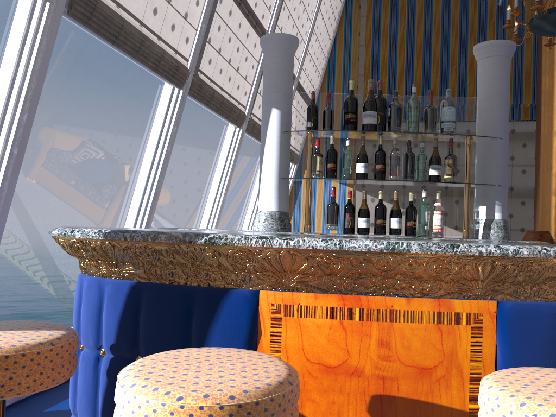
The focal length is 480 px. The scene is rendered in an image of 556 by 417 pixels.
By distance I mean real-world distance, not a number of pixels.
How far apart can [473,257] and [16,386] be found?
121 cm

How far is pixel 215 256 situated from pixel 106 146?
24687mm

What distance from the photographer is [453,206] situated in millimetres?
2755

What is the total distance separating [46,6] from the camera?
2.36 meters

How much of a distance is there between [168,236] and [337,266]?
511 millimetres

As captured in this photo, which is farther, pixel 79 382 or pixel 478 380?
pixel 79 382

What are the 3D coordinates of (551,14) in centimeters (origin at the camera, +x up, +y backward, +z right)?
(178, -431, 235)

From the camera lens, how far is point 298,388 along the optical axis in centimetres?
101

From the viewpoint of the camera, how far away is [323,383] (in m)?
1.42

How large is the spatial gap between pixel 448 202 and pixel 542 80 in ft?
13.6

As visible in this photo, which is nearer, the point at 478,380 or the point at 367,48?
the point at 478,380

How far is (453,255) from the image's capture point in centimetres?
135

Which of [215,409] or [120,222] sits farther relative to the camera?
[120,222]

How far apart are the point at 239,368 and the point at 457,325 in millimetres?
708

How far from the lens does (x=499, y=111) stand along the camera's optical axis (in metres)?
2.72

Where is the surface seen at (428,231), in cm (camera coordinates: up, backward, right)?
(-10, -265, 77)

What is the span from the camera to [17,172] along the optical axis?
96.0 inches

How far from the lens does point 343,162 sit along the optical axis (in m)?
2.66

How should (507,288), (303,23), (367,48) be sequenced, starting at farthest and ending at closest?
(367,48)
(303,23)
(507,288)

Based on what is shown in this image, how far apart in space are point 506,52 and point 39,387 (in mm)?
2755

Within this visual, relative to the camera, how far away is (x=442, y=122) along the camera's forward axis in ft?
8.65

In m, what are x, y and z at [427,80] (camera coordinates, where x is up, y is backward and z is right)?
(2.13, -7.69, 2.21)

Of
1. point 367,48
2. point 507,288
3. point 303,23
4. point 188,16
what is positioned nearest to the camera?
point 507,288
